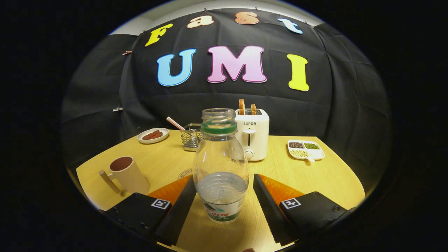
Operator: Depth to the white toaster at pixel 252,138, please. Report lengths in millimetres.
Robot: 324 mm
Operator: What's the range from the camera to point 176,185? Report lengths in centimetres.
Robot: 10.7 cm
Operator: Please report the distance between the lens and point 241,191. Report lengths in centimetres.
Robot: 10.7 cm
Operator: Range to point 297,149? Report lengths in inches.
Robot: 14.8 in
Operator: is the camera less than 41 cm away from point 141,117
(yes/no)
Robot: no
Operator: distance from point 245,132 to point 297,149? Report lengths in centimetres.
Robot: 24.3 cm
